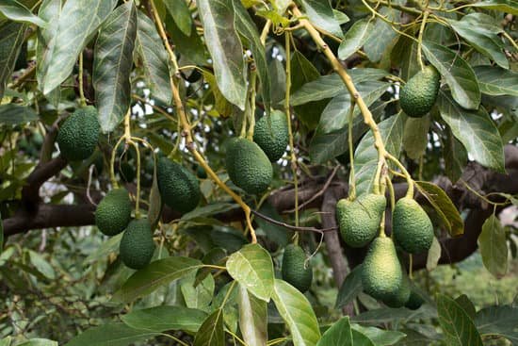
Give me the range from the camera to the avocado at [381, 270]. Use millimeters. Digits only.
1798

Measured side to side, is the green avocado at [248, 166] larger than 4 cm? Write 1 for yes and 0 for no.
1

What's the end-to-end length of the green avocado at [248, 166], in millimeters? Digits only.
97

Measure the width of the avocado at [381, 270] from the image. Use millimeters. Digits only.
61

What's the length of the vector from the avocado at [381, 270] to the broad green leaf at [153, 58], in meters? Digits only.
0.497

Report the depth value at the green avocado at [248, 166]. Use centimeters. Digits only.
186.2

